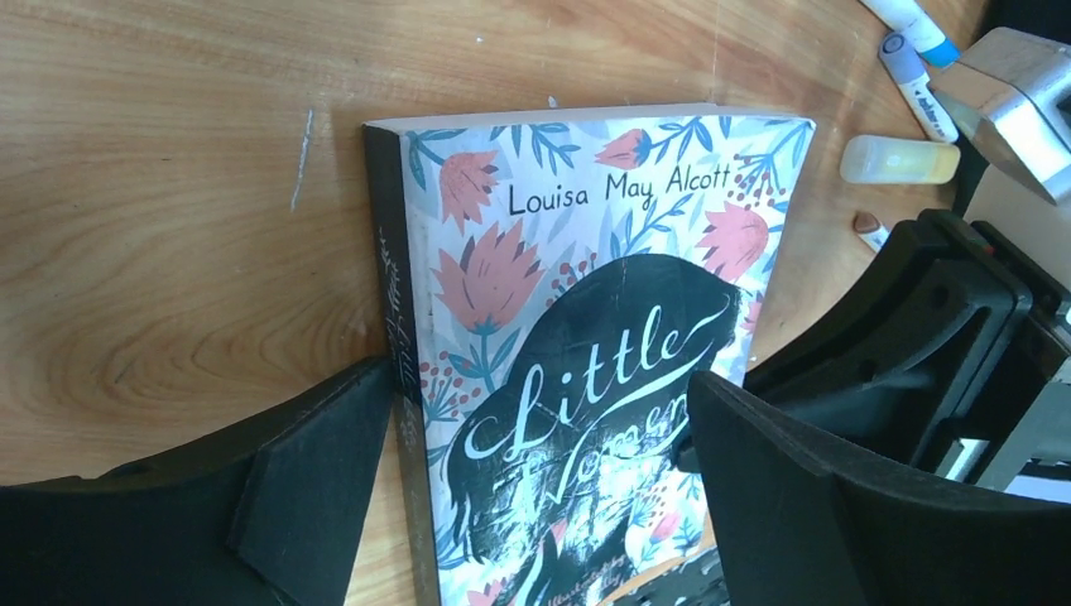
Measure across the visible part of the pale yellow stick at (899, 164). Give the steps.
Physical size ≈ 2.3 cm
Opposite edges: (899, 183), (900, 138)
Apparent size = sqrt((900 - 899)^2 + (183 - 138)^2) = 45 px
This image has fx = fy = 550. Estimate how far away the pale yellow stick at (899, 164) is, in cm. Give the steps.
Depth = focal length * physical size / apparent size = 550 * 2.3 / 45 = 28.1 cm
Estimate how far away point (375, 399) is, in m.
0.126
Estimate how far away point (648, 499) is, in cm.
21.8
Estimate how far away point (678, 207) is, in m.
0.157
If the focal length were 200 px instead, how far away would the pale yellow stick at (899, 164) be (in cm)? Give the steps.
Depth = focal length * physical size / apparent size = 200 * 2.3 / 45 = 10.2 cm
